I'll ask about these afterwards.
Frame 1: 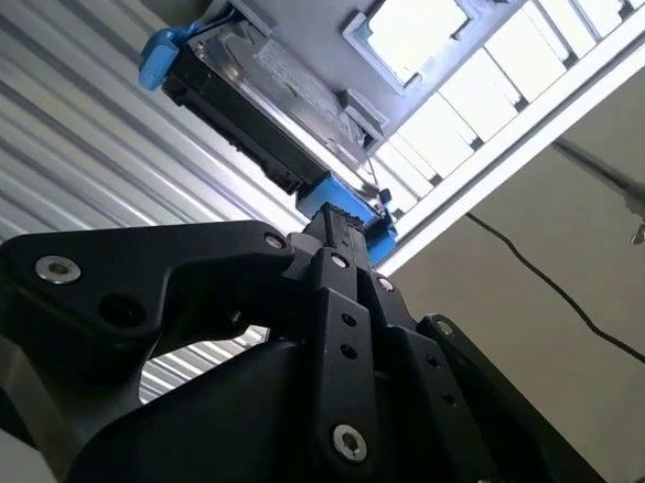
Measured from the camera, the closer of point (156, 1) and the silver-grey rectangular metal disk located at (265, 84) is the silver-grey rectangular metal disk located at (265, 84).
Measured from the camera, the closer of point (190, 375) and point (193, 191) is point (193, 191).
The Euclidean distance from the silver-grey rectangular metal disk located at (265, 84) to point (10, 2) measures 9.4 in.
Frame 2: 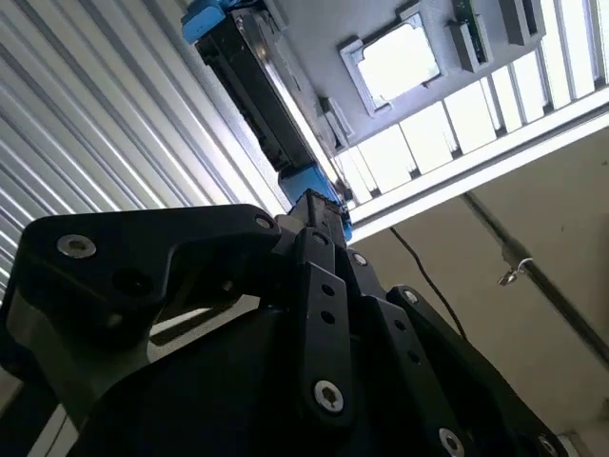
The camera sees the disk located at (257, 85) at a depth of 6.1 in.
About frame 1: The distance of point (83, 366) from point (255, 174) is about 11.5 in.
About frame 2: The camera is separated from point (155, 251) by 3.2 in.
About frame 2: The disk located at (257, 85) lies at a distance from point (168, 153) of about 8.6 in.
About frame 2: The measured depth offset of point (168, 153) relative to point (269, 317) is 10.2 in.
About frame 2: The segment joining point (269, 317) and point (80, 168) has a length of 13.4 in.
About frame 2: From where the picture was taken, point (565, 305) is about 17.3 in away.
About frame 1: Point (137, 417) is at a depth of 2.4 in.
